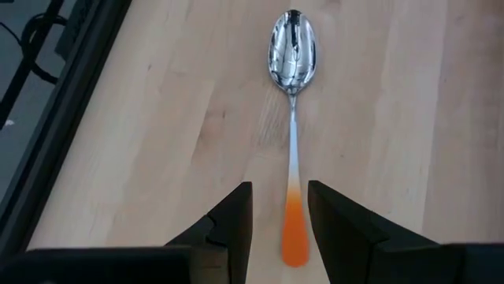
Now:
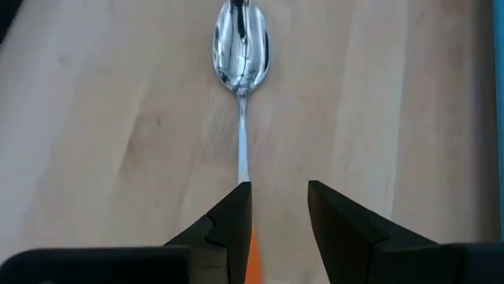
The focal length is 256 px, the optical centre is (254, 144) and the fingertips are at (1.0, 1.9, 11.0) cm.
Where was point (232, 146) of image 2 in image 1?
[284, 137]
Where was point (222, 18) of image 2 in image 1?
[278, 29]
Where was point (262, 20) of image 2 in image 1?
[311, 32]
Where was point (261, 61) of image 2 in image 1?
[309, 65]
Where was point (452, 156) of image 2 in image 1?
[487, 151]
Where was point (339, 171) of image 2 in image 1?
[375, 162]
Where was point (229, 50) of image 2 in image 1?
[283, 57]
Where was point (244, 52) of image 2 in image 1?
[295, 58]
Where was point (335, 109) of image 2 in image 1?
[374, 104]
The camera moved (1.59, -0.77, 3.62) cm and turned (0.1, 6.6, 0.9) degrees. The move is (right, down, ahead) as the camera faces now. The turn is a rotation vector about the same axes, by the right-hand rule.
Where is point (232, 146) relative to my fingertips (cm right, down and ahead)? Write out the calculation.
Same point in image 1: (284, 137)
Lens distortion: small
With the camera's turn undone = (284, 137) rotated by (-0.1, -6.6, -0.9) degrees = (254, 137)
Disparity in x = 254 − 232 = 22 px
Pixels from centre = 254 − 254 = 0 px
Depth = (focal length × move right − pixels from centre × move ahead) ÷ disparity = (256 × 1.59 − 0 × 3.62) ÷ 22 = (407.04 − 0) ÷ 22 = 407.04 ÷ 22 = 18.5 cm
Right of the camera = (x − centre x) × depth ÷ focal length = (232 − 254) × 18.5 ÷ 256 = -1.6 cm
Down from the camera = (y − centre y) × depth ÷ focal length = (146 − 144) × 18.5 ÷ 256 = 0.1 cm
From the fingertips = (right, down, depth) − fingertips = (-1.6, 0.1, 18.5) − (1.0, 1.9, 11.0) = (-2.6, -1.8, 7.5) cm
Would the fingertips close on that exact spot? no
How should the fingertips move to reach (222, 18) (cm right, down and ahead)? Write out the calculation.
Same point in image 1: (278, 29)
Lens distortion: small
With the camera's turn undone = (278, 29) rotated by (-0.1, -6.6, -0.9) degrees = (247, 30)
Disparity in x = 247 − 222 = 25 px
Pixels from centre = 247 − 254 = -7 px
Depth = (focal length × move right − pixels from centre × move ahead) ÷ disparity = (256 × 1.59 − (-7) × 3.62) ÷ 25 = (407.04 − (-25.34)) ÷ 25 = 432.38 ÷ 25 = 17.3 cm
Right of the camera = (x − centre x) × depth ÷ focal length = (222 − 254) × 17.3 ÷ 256 = -2.2 cm
Down from the camera = (y − centre y) × depth ÷ focal length = (18 − 144) × 17.3 ÷ 256 = -8.5 cm
From the fingertips = (right, down, depth) − fingertips = (-2.2, -8.5, 17.3) − (1.0, 1.9, 11.0) = (-3.2, -10.4, 6.3) cm
Would the fingertips close on that exact spot? no
